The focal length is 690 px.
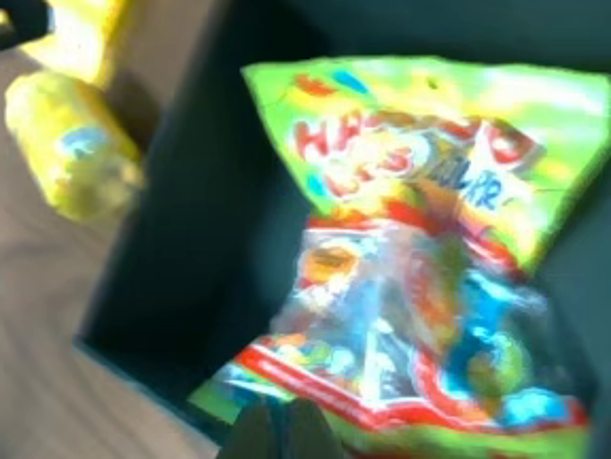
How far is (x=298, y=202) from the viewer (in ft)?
1.069

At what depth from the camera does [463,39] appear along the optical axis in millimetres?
268

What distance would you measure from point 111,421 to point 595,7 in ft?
0.976

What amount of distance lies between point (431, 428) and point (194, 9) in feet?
0.949

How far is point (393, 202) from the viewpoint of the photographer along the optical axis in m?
0.260

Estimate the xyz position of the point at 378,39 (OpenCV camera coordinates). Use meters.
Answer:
(0.031, -0.082, 0.295)

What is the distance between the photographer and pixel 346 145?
0.895 feet

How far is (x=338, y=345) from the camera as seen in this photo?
0.251m

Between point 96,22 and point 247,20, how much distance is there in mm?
200

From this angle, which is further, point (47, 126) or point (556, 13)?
point (47, 126)

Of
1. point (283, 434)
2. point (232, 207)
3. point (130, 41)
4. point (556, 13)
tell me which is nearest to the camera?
point (283, 434)

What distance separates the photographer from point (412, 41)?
0.937 feet

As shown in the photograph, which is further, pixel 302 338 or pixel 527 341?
pixel 302 338

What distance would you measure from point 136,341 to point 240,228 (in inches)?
2.74

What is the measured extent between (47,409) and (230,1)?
0.849ft

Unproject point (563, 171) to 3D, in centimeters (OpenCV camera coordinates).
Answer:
(8.8, -2.0, 24.0)

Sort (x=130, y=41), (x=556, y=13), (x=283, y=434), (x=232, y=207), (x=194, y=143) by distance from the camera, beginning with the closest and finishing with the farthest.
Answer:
(x=283, y=434), (x=556, y=13), (x=194, y=143), (x=232, y=207), (x=130, y=41)

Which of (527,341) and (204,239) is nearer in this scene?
(527,341)

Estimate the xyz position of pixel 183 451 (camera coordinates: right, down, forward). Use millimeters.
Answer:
(-59, 106, 331)

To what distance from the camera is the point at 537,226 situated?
0.243 m

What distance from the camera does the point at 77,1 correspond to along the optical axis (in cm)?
45.4

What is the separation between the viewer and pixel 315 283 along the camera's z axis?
272mm
